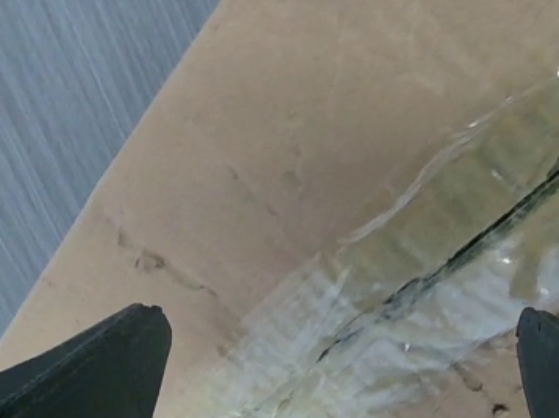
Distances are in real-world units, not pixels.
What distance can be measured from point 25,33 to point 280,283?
0.20 meters

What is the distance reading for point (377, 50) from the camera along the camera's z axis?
13.3 cm

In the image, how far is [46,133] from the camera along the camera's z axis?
317mm

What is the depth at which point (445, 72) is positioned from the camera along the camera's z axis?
0.13 m

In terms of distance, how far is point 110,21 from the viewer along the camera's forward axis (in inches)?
10.87

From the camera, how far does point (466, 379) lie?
0.526 ft

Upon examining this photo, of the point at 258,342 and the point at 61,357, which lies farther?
the point at 258,342

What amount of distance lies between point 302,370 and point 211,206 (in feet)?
0.18

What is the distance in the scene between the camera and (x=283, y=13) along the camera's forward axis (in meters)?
0.14

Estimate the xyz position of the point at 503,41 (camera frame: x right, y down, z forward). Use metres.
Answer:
(0.045, -0.034, 0.121)

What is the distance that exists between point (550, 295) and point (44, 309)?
160 millimetres

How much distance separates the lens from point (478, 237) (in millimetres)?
142

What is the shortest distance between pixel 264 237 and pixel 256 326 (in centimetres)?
3.1

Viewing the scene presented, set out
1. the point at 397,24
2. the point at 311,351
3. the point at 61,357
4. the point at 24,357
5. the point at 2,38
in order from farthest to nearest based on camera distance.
1. the point at 2,38
2. the point at 24,357
3. the point at 311,351
4. the point at 397,24
5. the point at 61,357

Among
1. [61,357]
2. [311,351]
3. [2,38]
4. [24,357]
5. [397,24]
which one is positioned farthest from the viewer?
[2,38]

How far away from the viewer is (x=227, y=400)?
199 millimetres

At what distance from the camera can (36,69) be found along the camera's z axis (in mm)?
302

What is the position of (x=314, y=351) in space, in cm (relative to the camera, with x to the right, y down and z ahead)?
(1.0, 4.1, 17.6)

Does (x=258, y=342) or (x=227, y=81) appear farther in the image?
(x=258, y=342)

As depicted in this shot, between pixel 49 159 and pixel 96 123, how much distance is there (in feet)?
0.13

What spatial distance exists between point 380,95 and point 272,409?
0.11m

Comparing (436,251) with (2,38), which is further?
(2,38)

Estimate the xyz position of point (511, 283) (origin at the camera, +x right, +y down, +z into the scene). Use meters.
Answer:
(0.056, 0.018, 0.143)
